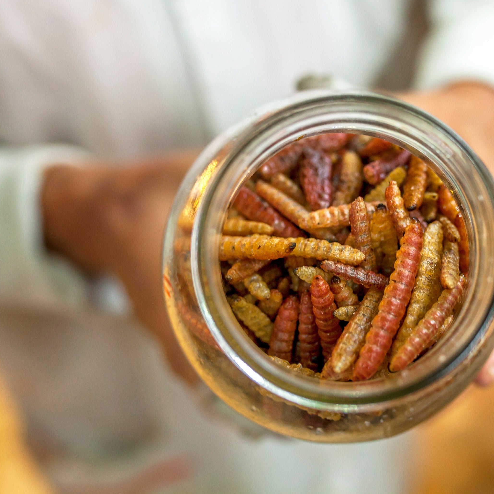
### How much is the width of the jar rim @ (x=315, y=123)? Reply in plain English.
The jar rim @ (x=315, y=123): about 9.5 cm.

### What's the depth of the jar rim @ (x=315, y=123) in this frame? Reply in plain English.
Maybe 17.6 cm.

